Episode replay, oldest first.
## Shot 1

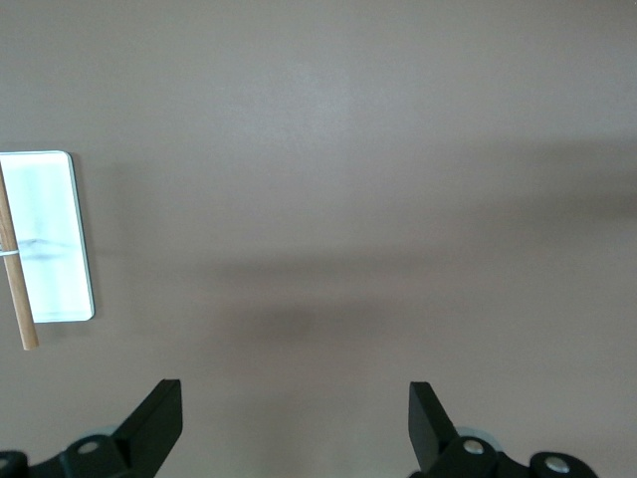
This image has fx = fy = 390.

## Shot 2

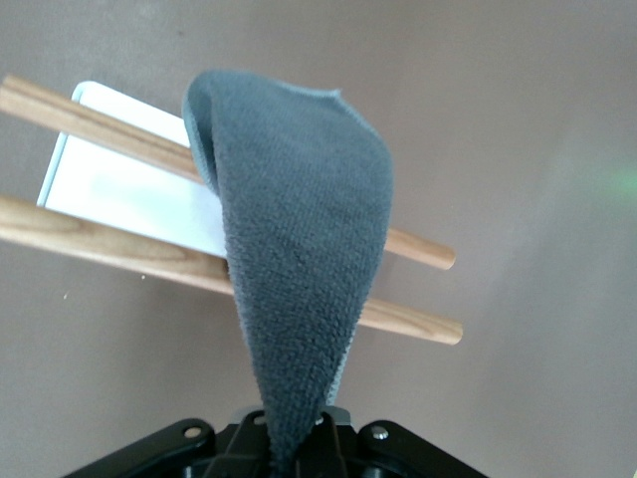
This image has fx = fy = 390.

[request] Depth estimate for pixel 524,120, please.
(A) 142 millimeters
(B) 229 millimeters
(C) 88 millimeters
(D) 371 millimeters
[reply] (D) 371 millimeters
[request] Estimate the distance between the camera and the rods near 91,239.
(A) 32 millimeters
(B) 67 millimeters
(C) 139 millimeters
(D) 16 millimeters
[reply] (C) 139 millimeters
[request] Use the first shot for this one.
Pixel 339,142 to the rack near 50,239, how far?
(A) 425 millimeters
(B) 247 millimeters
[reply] (A) 425 millimeters
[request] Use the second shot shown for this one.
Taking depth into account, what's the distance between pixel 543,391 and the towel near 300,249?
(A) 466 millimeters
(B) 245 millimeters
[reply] (A) 466 millimeters
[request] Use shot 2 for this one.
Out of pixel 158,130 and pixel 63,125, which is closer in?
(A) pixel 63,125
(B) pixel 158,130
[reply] (A) pixel 63,125
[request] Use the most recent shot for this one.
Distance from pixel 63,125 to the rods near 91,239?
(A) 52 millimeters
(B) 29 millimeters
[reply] (A) 52 millimeters
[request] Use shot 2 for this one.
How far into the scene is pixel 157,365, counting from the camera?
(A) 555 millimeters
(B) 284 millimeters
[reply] (B) 284 millimeters
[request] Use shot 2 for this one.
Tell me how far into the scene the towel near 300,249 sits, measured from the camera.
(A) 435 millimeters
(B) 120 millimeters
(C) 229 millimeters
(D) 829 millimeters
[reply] (B) 120 millimeters
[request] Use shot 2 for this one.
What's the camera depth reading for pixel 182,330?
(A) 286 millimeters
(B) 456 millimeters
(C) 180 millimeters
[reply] (A) 286 millimeters
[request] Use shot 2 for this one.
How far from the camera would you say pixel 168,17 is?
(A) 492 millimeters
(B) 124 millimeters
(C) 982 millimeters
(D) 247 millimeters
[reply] (D) 247 millimeters
